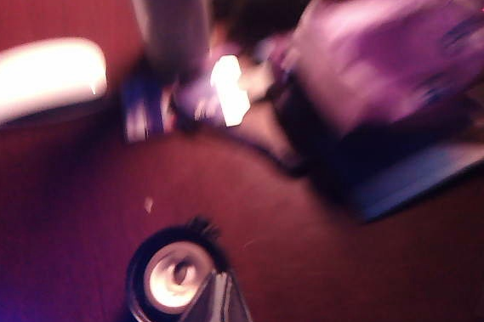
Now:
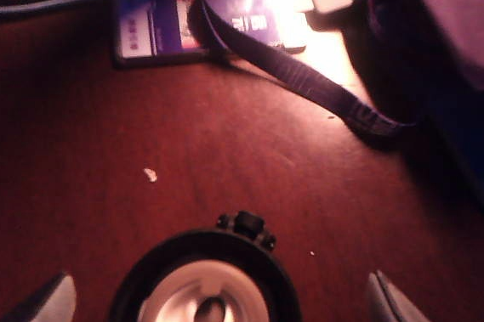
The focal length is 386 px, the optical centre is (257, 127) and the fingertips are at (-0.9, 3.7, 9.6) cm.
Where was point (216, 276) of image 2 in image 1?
[182, 250]
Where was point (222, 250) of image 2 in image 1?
[184, 236]
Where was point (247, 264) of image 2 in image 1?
[198, 243]
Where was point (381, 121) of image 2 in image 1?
[292, 160]
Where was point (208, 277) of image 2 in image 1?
[178, 251]
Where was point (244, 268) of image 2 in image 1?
[196, 245]
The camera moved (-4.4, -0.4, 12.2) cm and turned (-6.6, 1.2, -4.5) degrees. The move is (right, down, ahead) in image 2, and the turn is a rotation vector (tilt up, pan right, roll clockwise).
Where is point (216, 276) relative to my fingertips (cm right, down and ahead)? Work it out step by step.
In image 1: (182, 250)
Lens distortion: small
Corrected for the turn = (182, 250) rotated by (6.6, -1.2, 4.5) degrees = (168, 197)
Disparity in y = 197 - 276 = -79 px
Pixels from centre = 197 - 127 = 70 px
Depth = (focal length * move down - pixels from centre * move ahead) / disparity = (386 * (-0.4) - 70 * 12.2) / (-79) = (-154.4 - 854) / (-79) = -1008.4 / (-79) = 12.8 cm
Right of the camera = (x - centre x) * depth / focal length = (216 - 257) * 12.8 / 386 = -1.4 cm
Down from the camera = (y - centre y) * depth / focal length = (276 - 127) * 12.8 / 386 = 4.9 cm
From the fingertips = (right, down, depth) - fingertips = (-1.4, 4.9, 12.8) - (-0.9, 3.7, 9.6) = (-0.5, 1.2, 3.2) cm
Is that point where the fingertips would close? no
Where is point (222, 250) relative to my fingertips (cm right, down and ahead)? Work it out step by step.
In image 1: (184, 236)
Lens distortion: small
Corrected for the turn = (184, 236) rotated by (6.6, -1.2, 4.5) degrees = (171, 184)
Disparity in y = 184 - 250 = -66 px
Pixels from centre = 184 - 127 = 57 px
Depth = (focal length * move down - pixels from centre * move ahead) / disparity = (386 * (-0.4) - 57 * 12.2) / (-66) = (-154.4 - 695.4) / (-66) = -849.8 / (-66) = 12.9 cm
Right of the camera = (x - centre x) * depth / focal length = (222 - 257) * 12.9 / 386 = -1.2 cm
Down from the camera = (y - centre y) * depth / focal length = (250 - 127) * 12.9 / 386 = 4.1 cm
From the fingertips = (right, down, depth) - fingertips = (-1.2, 4.1, 12.9) - (-0.9, 3.7, 9.6) = (-0.3, 0.4, 3.3) cm
Is that point where the fingertips would close? no
